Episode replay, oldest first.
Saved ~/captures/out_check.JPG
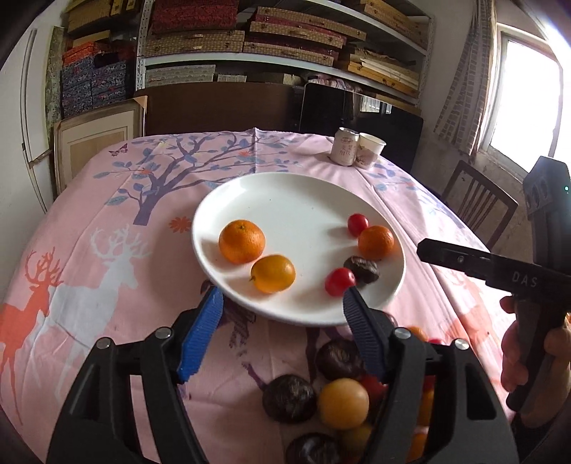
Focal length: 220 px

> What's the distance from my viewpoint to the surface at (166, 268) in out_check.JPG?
about 8.5 inches
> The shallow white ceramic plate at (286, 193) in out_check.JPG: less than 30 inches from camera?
yes
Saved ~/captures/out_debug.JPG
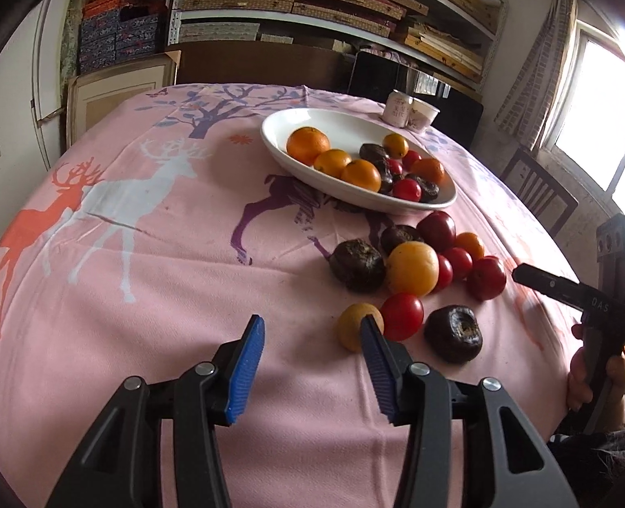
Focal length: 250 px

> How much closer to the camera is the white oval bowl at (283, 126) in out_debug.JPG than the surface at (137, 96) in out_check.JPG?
20.0 inches
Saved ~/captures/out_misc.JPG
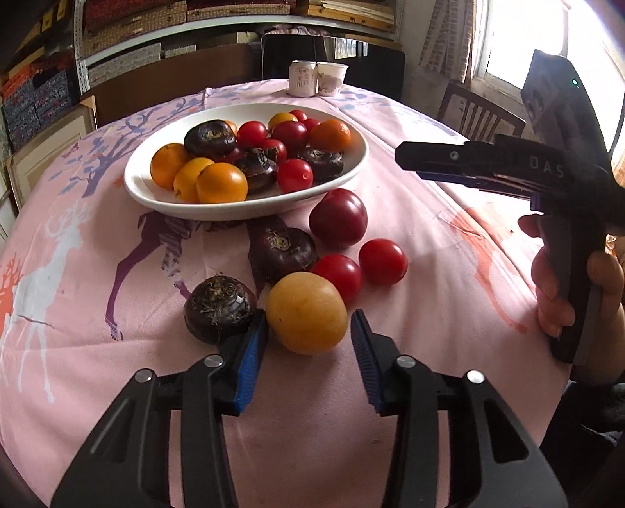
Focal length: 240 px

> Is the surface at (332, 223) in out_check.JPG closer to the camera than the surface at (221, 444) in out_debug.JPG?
no
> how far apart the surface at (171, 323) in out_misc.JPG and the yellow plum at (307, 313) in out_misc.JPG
about 3.5 inches
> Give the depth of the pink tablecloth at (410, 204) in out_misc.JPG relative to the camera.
about 8.5 inches
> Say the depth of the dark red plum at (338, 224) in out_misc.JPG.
about 5.9 inches
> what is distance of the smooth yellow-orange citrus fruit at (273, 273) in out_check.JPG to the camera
about 7.6 inches
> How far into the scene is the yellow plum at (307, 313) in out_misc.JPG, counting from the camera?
about 3.9 inches
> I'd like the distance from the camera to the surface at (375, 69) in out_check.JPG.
about 39.5 inches
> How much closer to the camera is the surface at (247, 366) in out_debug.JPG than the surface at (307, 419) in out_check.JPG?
1.1 inches
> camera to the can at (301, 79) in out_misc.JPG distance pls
about 16.7 inches
